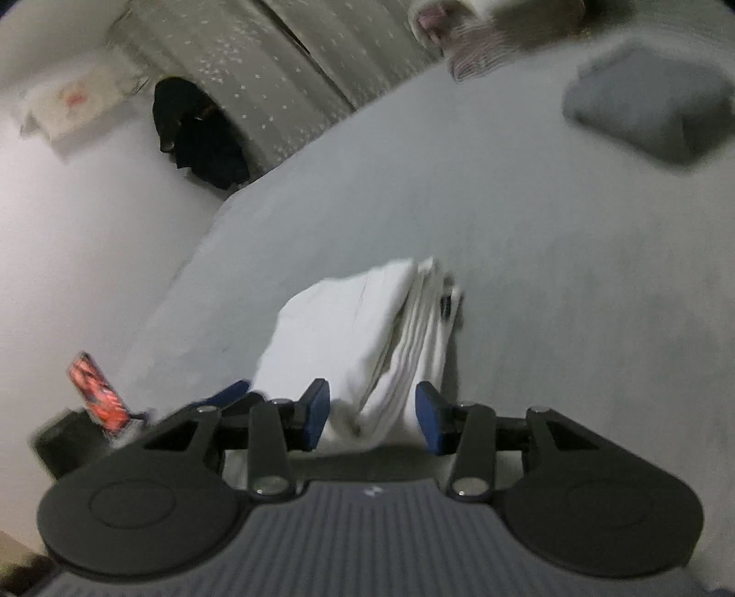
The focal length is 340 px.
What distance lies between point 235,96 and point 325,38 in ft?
2.694

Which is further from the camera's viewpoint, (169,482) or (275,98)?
(275,98)

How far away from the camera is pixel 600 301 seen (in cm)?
17.5

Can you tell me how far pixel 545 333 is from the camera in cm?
18.8

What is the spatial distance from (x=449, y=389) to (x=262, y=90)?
2.636 metres

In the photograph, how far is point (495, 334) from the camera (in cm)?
21.2

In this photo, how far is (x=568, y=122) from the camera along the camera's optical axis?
1.040 feet

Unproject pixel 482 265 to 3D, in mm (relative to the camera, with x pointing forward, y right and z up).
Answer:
(262, 88, 32)

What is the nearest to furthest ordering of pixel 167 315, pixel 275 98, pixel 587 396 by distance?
pixel 587 396
pixel 167 315
pixel 275 98

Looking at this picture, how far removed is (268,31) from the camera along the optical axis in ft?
5.714

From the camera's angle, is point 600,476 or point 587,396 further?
point 587,396

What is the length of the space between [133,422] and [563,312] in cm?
72.8

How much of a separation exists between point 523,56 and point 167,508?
92.1 centimetres

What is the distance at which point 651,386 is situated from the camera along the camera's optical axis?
125mm

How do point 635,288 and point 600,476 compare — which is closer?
point 600,476

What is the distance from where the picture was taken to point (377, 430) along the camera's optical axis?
0.157 meters

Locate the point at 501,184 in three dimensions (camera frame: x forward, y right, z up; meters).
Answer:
(0.320, 0.133, 0.124)

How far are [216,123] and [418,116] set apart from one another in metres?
2.129

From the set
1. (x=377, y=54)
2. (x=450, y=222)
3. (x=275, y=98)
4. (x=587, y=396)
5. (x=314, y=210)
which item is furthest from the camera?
(x=275, y=98)

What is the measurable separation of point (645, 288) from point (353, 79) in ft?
7.939

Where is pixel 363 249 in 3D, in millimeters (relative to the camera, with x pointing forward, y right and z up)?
(406, -11, 67)

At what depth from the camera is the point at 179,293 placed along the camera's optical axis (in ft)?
3.364

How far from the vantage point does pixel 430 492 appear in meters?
0.054
